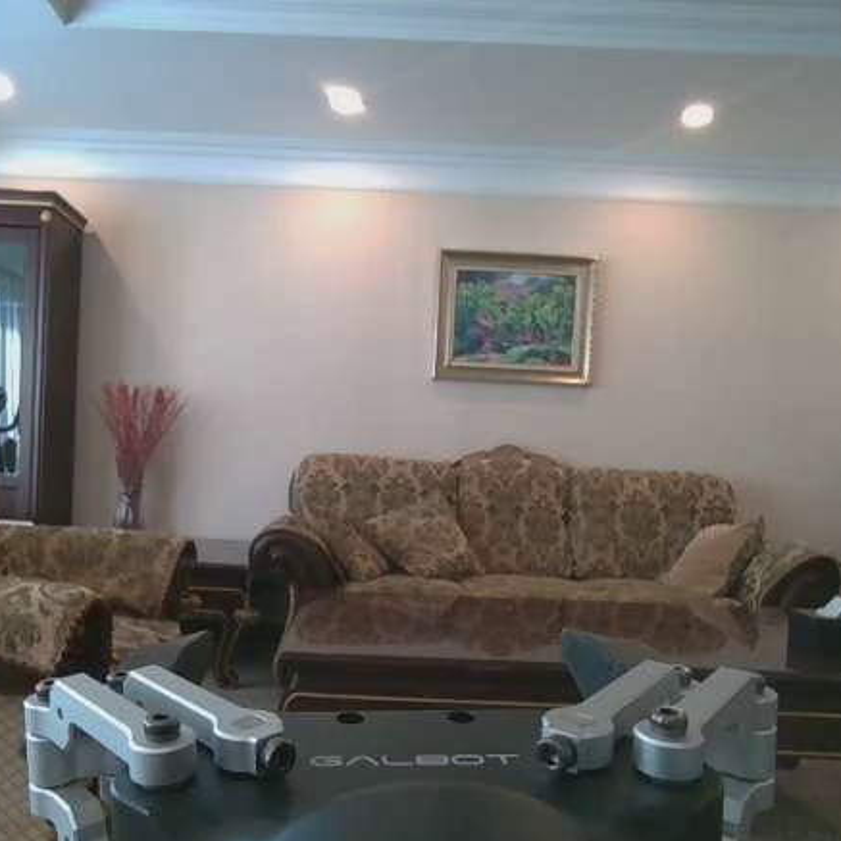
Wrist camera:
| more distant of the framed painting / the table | framed painting |
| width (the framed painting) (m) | 0.77 |
